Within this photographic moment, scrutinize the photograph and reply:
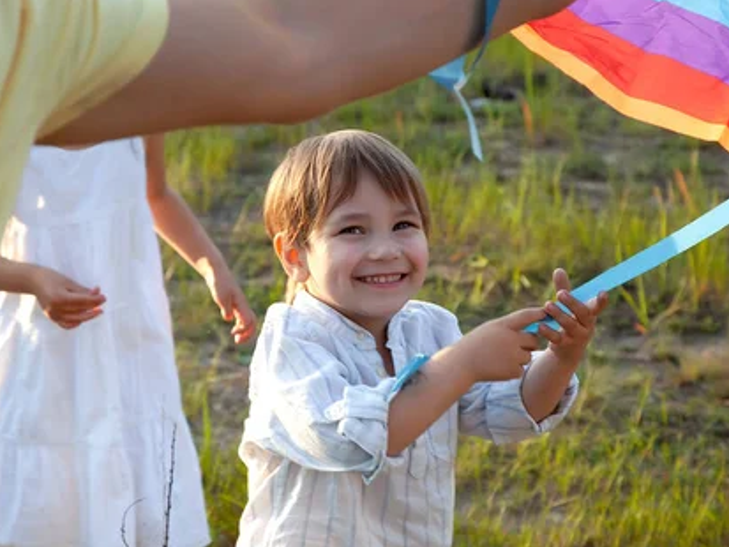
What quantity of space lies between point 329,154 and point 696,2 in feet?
2.10

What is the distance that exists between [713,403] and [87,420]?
1919 millimetres

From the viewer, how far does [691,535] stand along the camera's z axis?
11.8ft

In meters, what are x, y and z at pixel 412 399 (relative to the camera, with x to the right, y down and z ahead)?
(0.07, 0.18, 2.28)

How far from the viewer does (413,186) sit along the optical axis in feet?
8.36

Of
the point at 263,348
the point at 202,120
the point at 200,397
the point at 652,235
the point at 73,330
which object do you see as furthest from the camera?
the point at 652,235

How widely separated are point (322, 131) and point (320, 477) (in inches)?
153

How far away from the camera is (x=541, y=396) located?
8.19ft

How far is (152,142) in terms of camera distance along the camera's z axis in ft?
11.1

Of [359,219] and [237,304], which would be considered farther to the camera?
[237,304]

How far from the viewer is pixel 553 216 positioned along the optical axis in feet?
17.3

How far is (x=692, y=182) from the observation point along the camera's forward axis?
5.60 m

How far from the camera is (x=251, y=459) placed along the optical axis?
99.7 inches

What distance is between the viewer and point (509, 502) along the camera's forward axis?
12.7ft

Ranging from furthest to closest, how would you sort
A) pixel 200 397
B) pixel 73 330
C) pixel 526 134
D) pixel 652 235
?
pixel 526 134
pixel 652 235
pixel 200 397
pixel 73 330

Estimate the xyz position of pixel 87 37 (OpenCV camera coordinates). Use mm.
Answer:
(-245, -209, 1415)

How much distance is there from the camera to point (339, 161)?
8.25 ft

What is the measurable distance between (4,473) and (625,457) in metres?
1.62

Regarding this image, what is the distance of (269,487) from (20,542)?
95 cm

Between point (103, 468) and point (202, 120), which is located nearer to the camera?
point (202, 120)

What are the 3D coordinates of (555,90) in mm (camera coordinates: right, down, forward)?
(805, -772, 6729)

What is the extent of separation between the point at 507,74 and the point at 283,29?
545cm

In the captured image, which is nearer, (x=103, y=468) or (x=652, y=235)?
(x=103, y=468)
